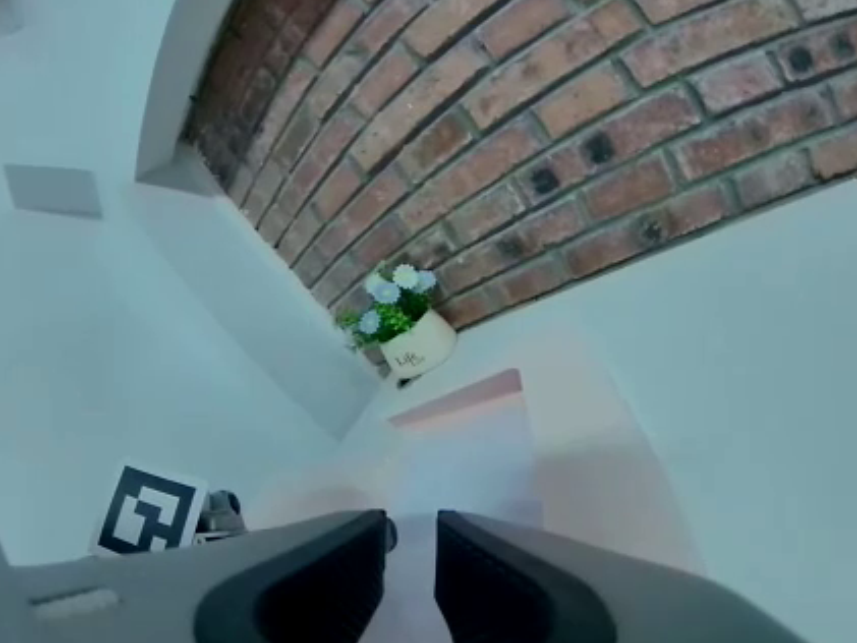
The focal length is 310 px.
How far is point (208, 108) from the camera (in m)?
0.44
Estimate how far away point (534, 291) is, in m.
0.44
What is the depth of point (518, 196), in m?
0.36
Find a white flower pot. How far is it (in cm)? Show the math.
Pixel: (418, 351)
Opposite edges: (392, 368), (449, 326)
Apparent span = √((449 − 392)² + (368 − 326)²) = 71 px
True span ≈ 11.7 cm
Distance from the camera = focal length × true span ÷ apparent span = 310 × 11.7 ÷ 71 = 51.1 cm
